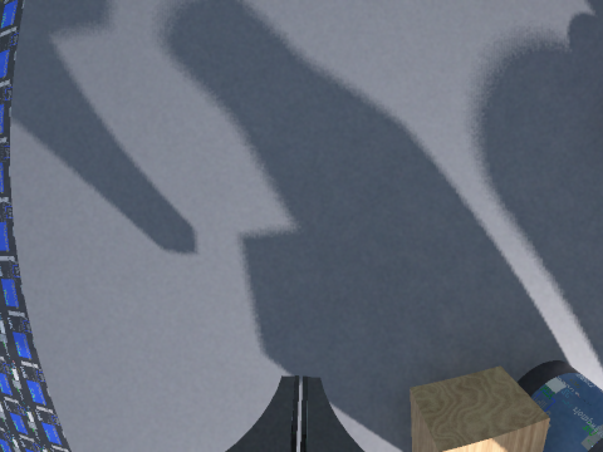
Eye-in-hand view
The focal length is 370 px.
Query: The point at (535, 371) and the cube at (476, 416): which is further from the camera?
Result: the point at (535, 371)
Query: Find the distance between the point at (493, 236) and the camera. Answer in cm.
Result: 14.5 cm
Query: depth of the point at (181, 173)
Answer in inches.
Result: 5.7 in
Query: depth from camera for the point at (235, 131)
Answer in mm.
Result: 142 mm
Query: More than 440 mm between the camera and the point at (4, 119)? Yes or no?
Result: yes
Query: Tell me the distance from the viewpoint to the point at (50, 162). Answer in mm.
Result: 146 mm
